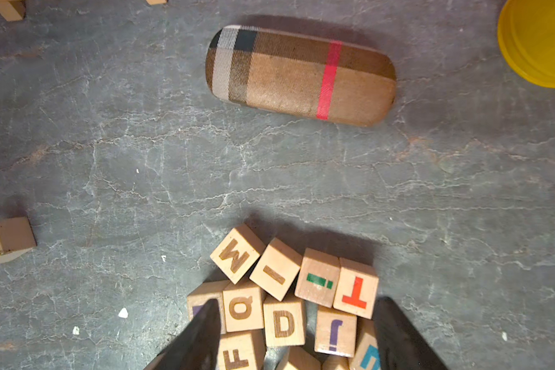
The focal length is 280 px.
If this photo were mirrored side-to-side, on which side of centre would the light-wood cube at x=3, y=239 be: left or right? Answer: right
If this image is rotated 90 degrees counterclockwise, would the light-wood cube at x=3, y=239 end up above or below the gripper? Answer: below
